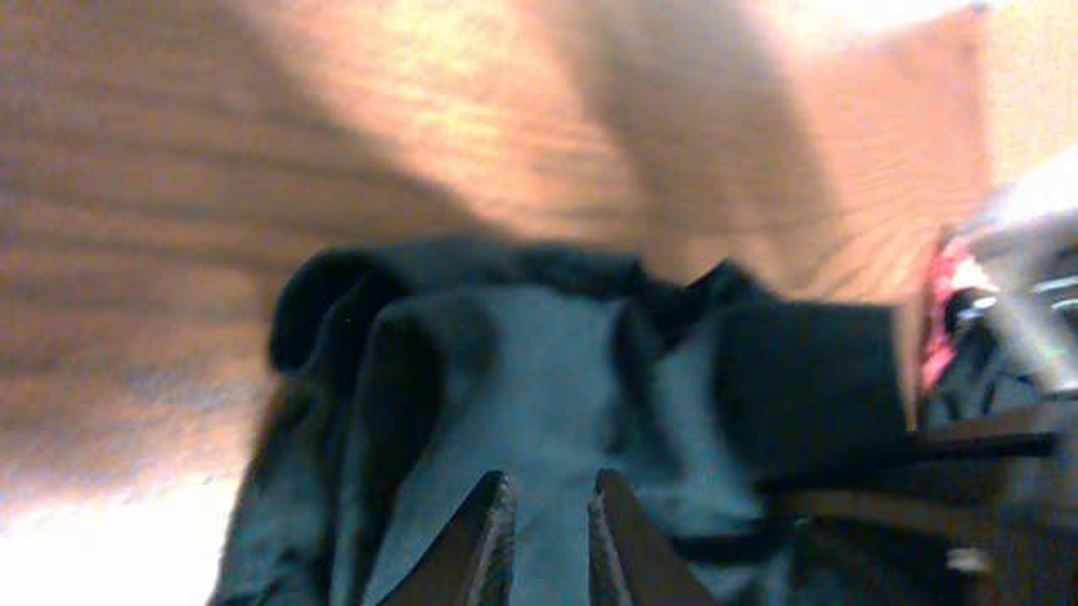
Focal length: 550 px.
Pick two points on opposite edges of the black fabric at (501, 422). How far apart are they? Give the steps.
Real size: about 17.7 cm
Opposite edges: (275, 422), (903, 422)
Size in pixels = 903 - 275 = 628 px
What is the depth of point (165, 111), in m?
0.133
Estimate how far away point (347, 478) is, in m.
0.151
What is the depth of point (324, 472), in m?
0.150
